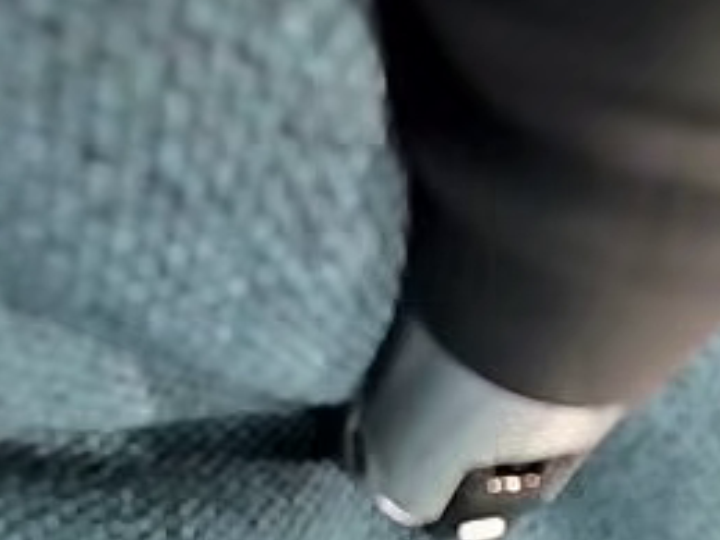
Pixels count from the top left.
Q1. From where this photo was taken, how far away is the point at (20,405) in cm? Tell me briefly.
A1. About 7.3 centimeters.

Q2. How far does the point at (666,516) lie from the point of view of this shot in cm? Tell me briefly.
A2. About 10.2 centimeters.

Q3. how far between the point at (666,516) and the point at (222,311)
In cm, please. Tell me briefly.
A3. ~6.3 centimeters

